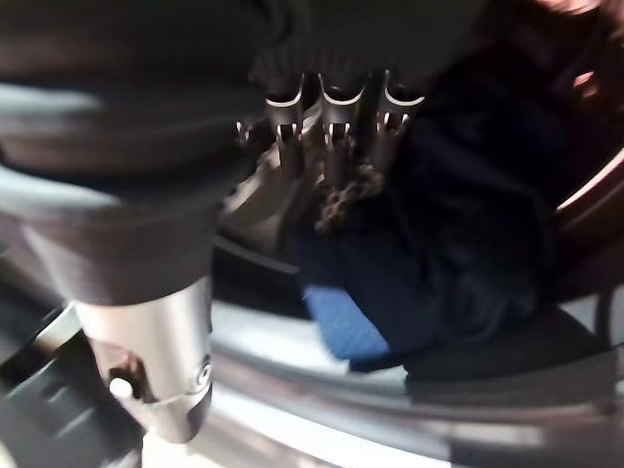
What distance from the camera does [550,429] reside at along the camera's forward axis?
0.140 meters

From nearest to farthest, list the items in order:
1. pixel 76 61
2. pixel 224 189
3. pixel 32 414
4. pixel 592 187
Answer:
1. pixel 76 61
2. pixel 224 189
3. pixel 32 414
4. pixel 592 187

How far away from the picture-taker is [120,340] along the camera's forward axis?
0.073 m

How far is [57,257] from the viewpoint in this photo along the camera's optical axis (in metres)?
0.057

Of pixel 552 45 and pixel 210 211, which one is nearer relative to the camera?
pixel 210 211

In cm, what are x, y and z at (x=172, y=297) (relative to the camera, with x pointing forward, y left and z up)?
(7.2, 3.3, -1.5)

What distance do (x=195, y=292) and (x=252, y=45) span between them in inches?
2.17

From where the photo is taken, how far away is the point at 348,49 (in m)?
0.066

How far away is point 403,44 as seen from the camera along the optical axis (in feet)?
0.223

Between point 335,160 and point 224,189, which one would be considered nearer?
point 224,189

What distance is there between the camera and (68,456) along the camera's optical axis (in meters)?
0.136

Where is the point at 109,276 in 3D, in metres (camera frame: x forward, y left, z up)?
(0.062, 0.041, -0.009)

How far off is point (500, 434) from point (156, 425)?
148 millimetres

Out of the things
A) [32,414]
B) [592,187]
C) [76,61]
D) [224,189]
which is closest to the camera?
[76,61]

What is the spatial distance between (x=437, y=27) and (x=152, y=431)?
12.7cm

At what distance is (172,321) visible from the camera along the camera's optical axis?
2.92 inches

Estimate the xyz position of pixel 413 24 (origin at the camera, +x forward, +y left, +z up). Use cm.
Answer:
(6.4, -2.0, 4.1)

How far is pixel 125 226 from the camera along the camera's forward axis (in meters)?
0.054

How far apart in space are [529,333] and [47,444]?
235 millimetres

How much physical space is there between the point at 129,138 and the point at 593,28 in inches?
9.14

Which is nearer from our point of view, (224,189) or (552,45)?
(224,189)

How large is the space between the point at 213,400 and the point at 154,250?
0.508 ft

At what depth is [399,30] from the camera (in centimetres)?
6.5
